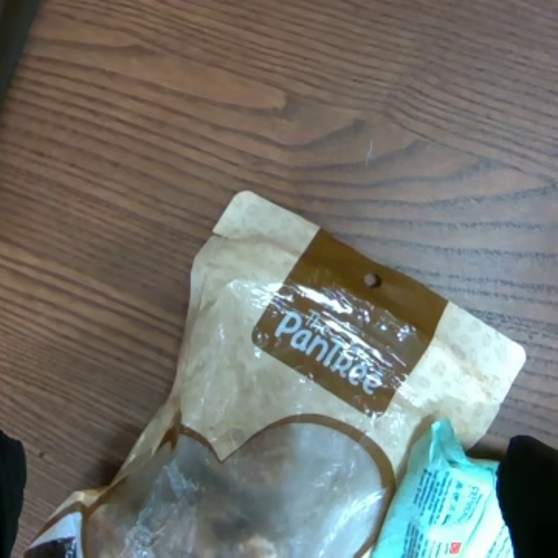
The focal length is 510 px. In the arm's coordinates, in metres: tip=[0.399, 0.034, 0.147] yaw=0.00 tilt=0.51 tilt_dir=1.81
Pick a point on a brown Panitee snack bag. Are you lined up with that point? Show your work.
Brown Panitee snack bag: at (332, 358)
Going straight down, the gripper lands at: (291, 368)
Offset right in the picture ≈ 0.018 m
Offset up in the picture ≈ 0.005 m
Picture right, in the arm's axes = (cos(yaw), sin(yaw)) = (cos(0.00), sin(0.00)) = (1.000, 0.000)
Picture up, in the arm's axes = (-sin(yaw), cos(yaw)) = (0.000, 1.000)
Move = offset right × picture right + offset up × picture up = 0.018 × (1.000, 0.000) + 0.005 × (0.000, 1.000) = (0.018, 0.005) m
Target = tip + move = (0.399, 0.034) + (0.018, 0.005) = (0.417, 0.039) m
Distance to move = √(0.018² + 0.005²) = 0.019 m
Lined up (within 0.02 m)? 0.019 < 0.02, so yes
